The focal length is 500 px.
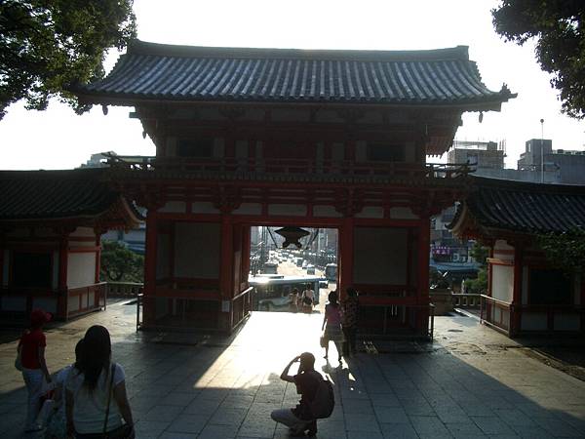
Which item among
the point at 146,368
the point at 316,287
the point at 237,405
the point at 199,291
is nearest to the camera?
the point at 237,405

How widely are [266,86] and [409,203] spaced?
243 inches

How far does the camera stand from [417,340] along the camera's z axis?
16.0 metres

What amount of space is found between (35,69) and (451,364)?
49.5ft

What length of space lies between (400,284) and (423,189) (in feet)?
14.2

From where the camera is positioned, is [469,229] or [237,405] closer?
[237,405]

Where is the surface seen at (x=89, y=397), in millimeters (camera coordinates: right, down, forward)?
(-1885, 1650, 4672)

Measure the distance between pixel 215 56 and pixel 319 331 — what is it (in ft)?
38.0

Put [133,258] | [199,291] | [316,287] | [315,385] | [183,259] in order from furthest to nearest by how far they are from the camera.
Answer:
[316,287]
[133,258]
[183,259]
[199,291]
[315,385]

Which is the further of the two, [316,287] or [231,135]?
[316,287]

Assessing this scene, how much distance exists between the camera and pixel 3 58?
1502 centimetres

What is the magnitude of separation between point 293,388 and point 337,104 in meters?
8.29

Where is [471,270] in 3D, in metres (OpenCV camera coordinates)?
(20.12, 5.76, 56.66)

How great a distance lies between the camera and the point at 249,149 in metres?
17.0

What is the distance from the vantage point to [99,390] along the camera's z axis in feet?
15.4

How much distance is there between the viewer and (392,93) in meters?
16.3

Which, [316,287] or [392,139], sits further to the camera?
[316,287]

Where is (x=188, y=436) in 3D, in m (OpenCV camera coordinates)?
(-1.58, 3.29, 7.64)

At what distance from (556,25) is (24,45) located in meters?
15.3

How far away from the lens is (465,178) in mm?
15203

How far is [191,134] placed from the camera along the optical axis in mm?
17188

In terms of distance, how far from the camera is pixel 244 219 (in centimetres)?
1661

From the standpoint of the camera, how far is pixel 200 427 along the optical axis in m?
8.07
